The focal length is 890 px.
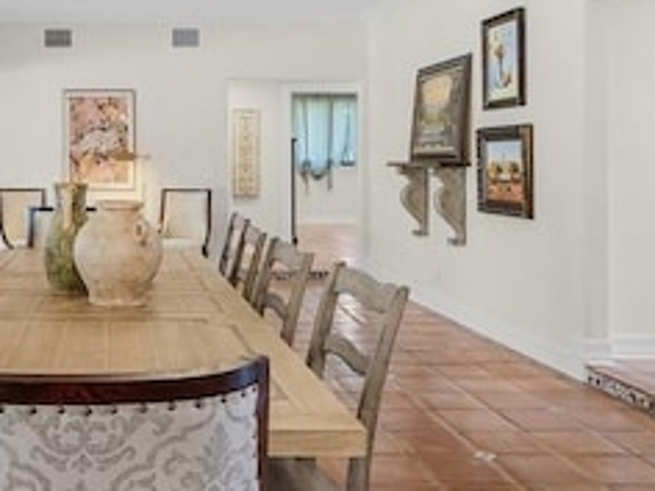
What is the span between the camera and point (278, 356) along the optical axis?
2066 millimetres

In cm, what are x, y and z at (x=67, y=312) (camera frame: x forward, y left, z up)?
(240, 71, -19)

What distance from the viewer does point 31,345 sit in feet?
6.53

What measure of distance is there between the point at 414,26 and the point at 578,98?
255 centimetres

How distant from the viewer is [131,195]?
8.31 metres

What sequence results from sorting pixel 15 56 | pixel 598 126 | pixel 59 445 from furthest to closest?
pixel 15 56 → pixel 598 126 → pixel 59 445

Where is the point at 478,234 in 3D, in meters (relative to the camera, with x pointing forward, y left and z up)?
(6.21, -0.94, 0.10)

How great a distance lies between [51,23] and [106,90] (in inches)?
32.6

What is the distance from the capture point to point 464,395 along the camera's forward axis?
4.61 meters

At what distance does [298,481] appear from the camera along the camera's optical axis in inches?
83.6

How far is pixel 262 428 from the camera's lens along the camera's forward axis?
1397 millimetres

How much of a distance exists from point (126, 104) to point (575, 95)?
15.3ft

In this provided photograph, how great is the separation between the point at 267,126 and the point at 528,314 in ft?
21.2

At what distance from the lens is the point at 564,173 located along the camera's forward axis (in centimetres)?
500

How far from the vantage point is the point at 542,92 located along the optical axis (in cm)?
521

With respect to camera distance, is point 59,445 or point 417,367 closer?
point 59,445

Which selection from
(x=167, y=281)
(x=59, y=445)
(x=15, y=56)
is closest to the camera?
(x=59, y=445)

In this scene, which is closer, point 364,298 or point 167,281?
point 364,298

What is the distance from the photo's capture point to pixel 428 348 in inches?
223

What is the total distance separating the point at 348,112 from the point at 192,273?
35.5 ft

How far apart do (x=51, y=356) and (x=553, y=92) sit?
3.80m

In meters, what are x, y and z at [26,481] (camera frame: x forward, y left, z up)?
(1.19, 0.41, -0.32)

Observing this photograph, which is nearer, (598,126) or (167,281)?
(167,281)
